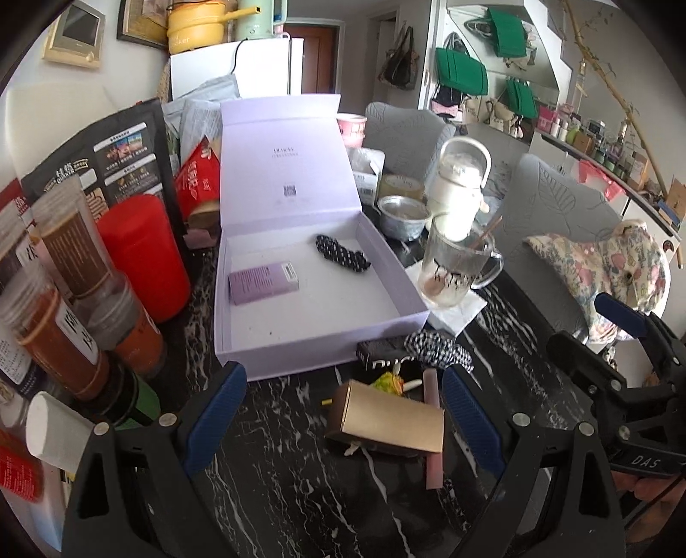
how far the white kettle at (x=461, y=189) from the yellow trinket at (x=388, y=382)
Report lengths in centimeters. Tell me briefly.
Best guess: 33.8 cm.
Find the depth of the small purple carton at (x=263, y=283). Report lengths in centimeters. Tell me briefly.
About 33.4 cm from the camera.
What depth does the camera see point (x=128, y=278) at in centimeters? Tell me briefly.
Roughly 22.1 cm from the viewpoint.
Find the depth of the checkered scrunchie at (x=437, y=348). Report lengths in centimeters. Tell me briefly.
24.4 cm, roughly.
